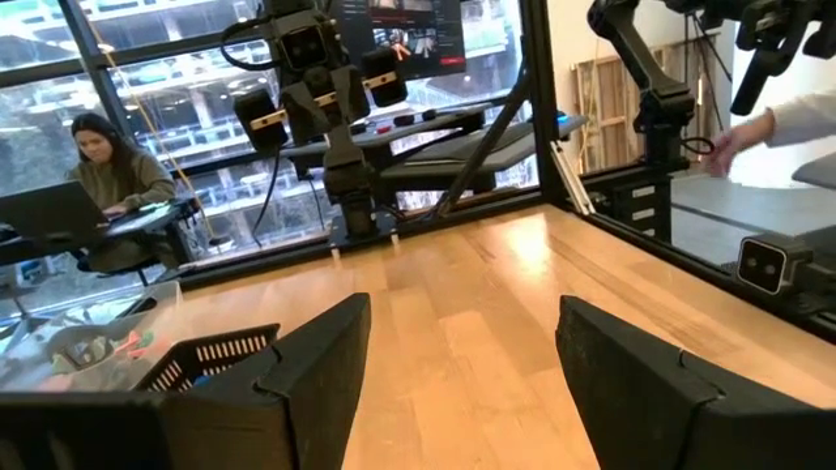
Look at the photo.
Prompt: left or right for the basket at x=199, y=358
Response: left

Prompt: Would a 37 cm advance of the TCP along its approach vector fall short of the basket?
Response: no

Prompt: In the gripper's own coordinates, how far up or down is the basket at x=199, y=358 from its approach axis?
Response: down 20.9 cm

